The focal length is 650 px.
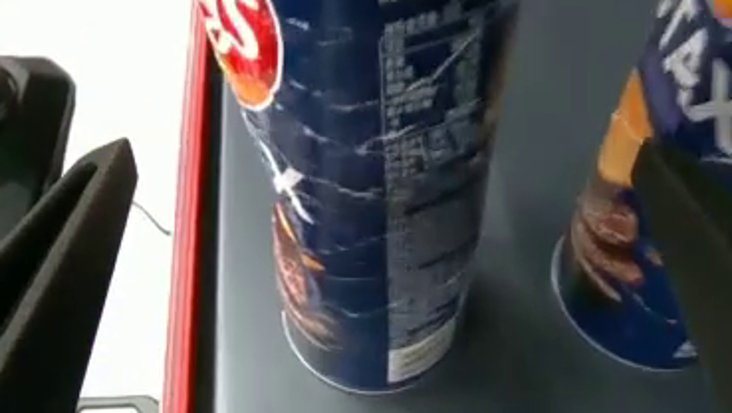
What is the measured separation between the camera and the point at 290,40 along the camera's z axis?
100 mm

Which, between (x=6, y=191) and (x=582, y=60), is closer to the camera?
(x=582, y=60)

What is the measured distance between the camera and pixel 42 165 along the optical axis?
0.463 meters

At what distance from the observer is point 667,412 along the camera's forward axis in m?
0.206

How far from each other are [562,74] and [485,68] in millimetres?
183

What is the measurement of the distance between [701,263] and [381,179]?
56 millimetres

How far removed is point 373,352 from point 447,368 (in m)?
0.037

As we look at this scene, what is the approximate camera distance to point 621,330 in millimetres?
207

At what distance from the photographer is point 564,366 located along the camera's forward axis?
21.4 centimetres

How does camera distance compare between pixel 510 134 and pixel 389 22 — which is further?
pixel 510 134

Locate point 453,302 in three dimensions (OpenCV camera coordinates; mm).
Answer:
(24, 27, 186)

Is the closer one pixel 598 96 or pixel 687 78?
pixel 687 78

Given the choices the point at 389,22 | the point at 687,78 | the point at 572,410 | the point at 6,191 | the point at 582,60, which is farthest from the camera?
the point at 6,191

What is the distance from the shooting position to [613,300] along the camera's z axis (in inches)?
7.95

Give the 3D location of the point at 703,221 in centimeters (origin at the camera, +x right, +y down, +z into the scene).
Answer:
(5.3, 0.2, 10.6)

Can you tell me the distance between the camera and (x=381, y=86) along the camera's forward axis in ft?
0.346

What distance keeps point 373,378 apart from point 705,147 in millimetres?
116

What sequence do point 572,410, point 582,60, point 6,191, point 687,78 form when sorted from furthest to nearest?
point 6,191, point 582,60, point 572,410, point 687,78

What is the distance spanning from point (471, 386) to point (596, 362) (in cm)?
4.1

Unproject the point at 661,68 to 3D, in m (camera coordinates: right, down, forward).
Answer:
(0.068, -0.032, 0.153)

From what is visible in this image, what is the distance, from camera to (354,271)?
15.5 centimetres

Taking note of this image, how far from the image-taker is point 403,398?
0.212m

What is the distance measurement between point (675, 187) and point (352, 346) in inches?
4.08
